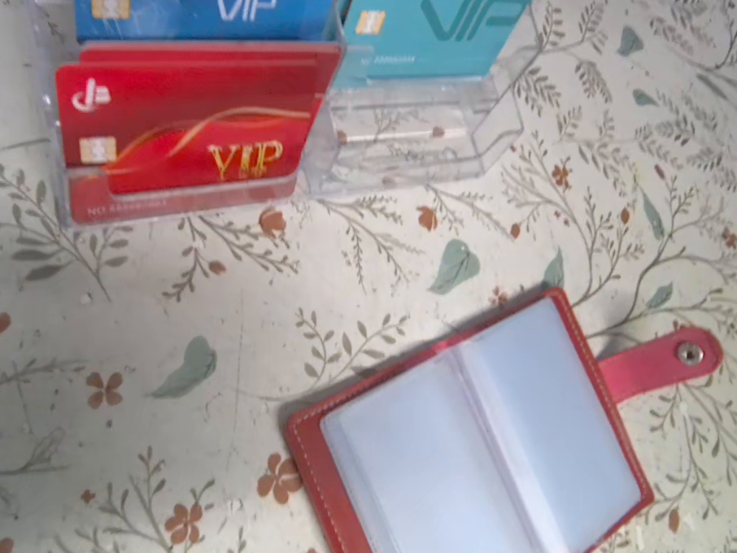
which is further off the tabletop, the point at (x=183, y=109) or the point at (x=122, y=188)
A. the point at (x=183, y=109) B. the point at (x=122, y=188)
A
